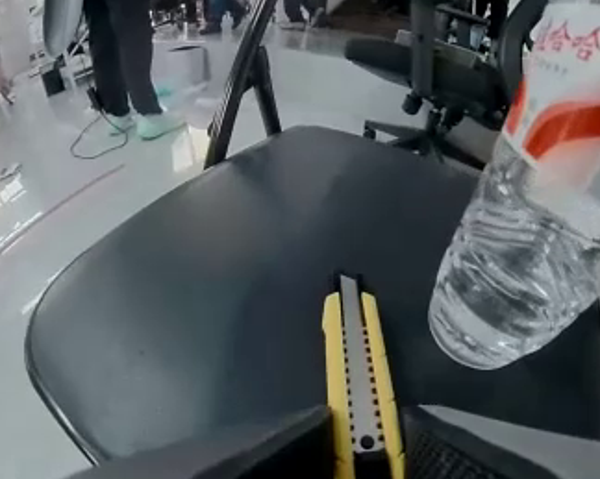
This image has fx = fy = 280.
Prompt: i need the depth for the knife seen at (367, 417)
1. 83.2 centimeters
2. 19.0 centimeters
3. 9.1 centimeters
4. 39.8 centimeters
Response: 3

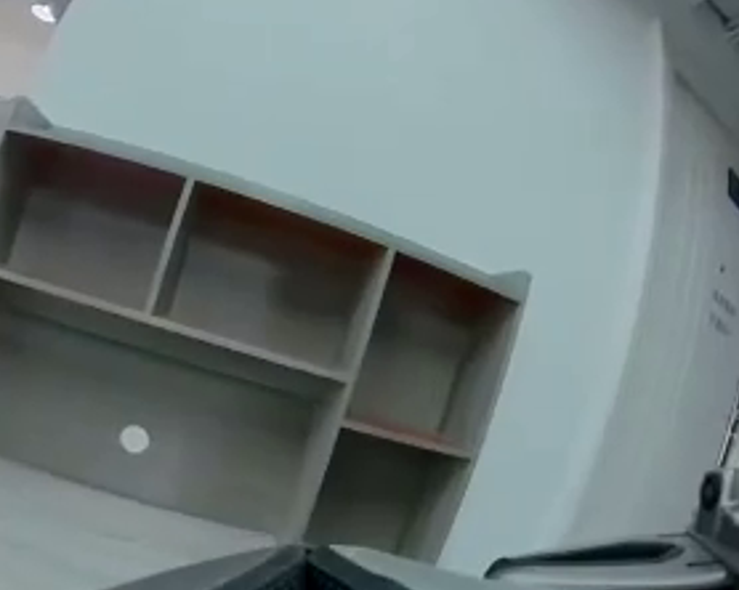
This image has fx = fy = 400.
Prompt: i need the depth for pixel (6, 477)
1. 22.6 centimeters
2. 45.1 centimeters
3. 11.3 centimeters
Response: 2

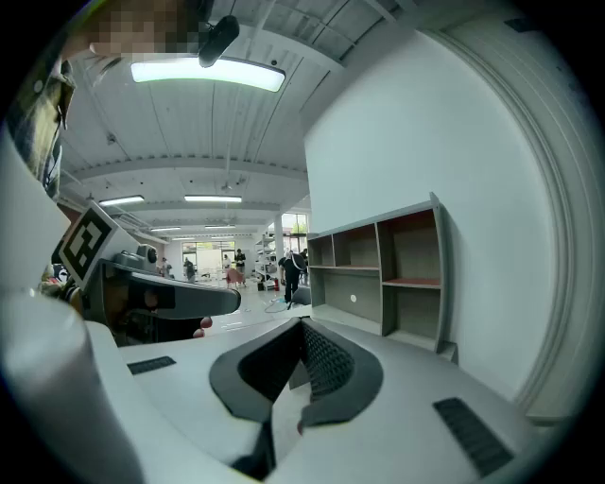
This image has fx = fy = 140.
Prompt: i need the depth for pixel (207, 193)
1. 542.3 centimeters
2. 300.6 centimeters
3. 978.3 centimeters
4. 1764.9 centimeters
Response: 2

